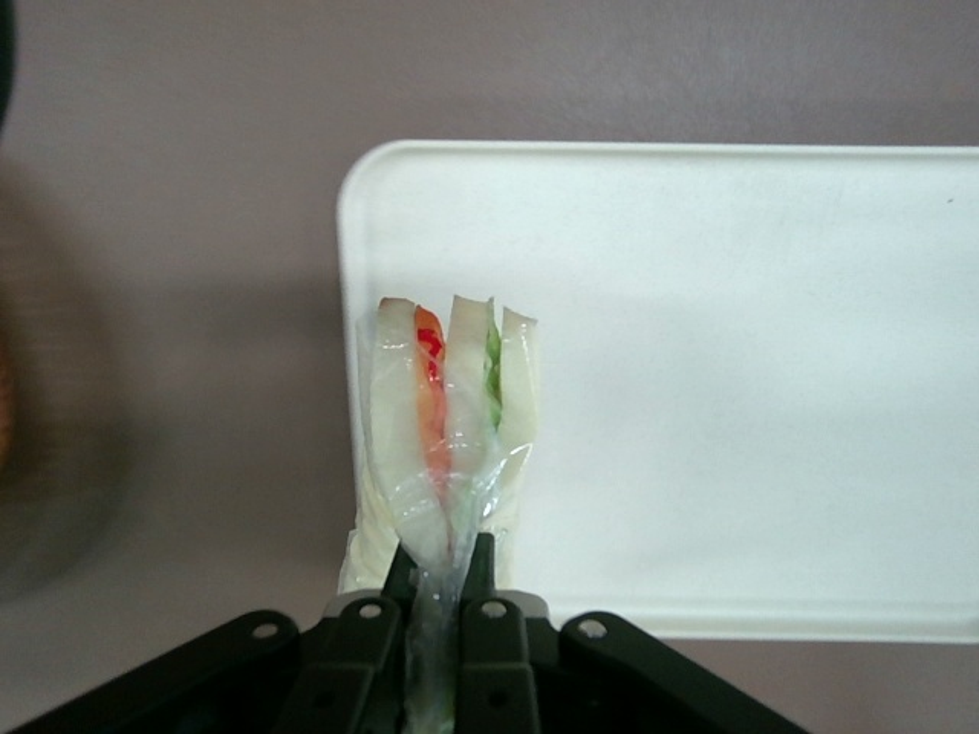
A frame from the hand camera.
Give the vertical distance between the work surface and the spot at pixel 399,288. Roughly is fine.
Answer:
It's 0.00 meters up.
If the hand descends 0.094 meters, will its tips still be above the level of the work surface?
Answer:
Yes.
